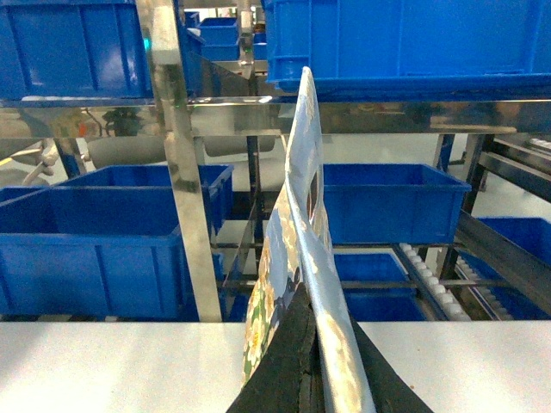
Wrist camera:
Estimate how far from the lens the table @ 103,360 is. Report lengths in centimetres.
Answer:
~50.3 centimetres.
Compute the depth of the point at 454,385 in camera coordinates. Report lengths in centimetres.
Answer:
~45.7 centimetres.
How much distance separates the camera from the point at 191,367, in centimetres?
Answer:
~48.9 centimetres.
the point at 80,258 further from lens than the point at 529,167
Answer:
No.
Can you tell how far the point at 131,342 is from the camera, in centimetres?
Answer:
~52.6 centimetres.
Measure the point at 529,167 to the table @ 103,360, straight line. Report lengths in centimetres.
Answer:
~106.9 centimetres.
